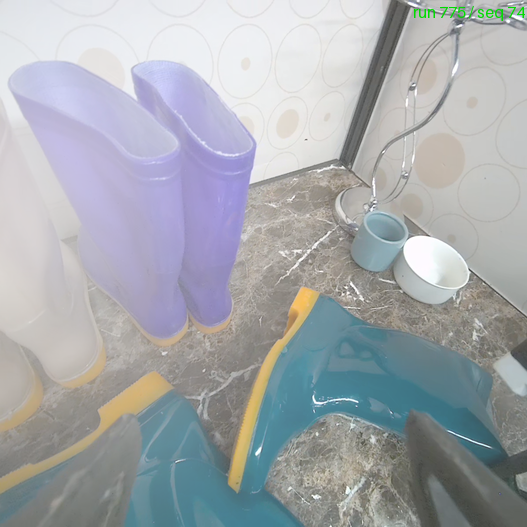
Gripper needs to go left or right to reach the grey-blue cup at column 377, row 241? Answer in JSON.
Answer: {"value": "right"}
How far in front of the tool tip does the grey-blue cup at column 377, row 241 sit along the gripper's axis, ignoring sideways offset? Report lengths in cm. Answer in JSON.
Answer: {"value_cm": 37.3}
